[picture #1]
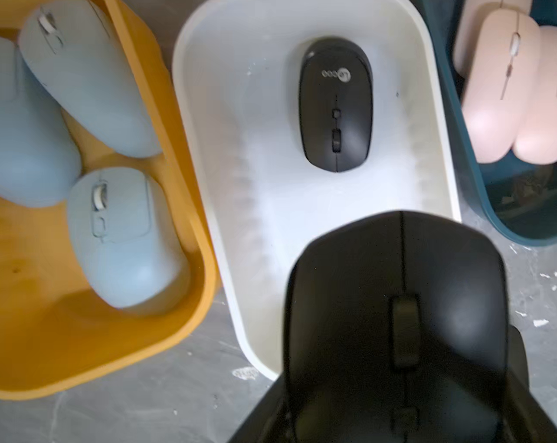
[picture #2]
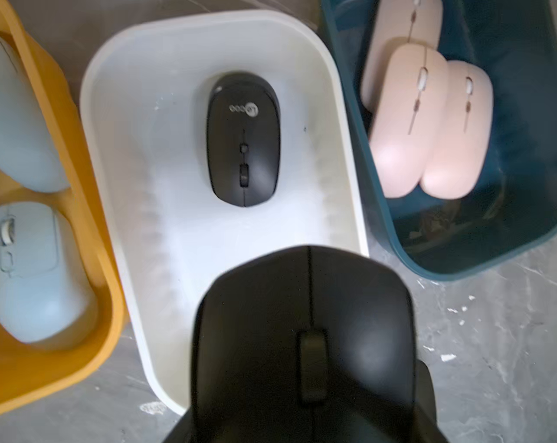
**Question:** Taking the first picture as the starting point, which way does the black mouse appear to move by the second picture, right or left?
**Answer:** Left

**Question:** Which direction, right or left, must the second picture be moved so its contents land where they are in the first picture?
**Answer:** Right

